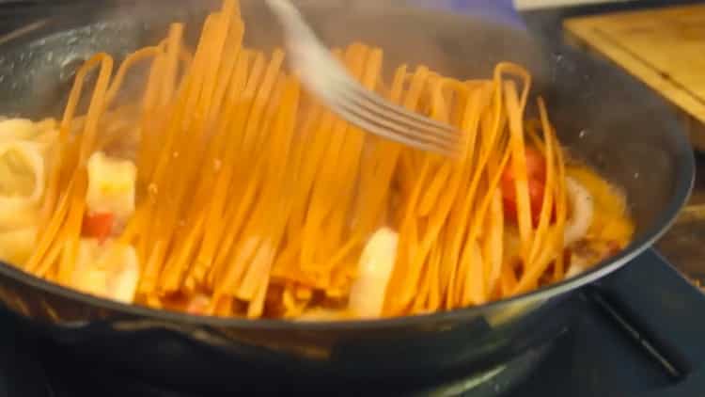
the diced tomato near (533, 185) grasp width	2.3 centimetres
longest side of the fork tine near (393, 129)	4.6 centimetres
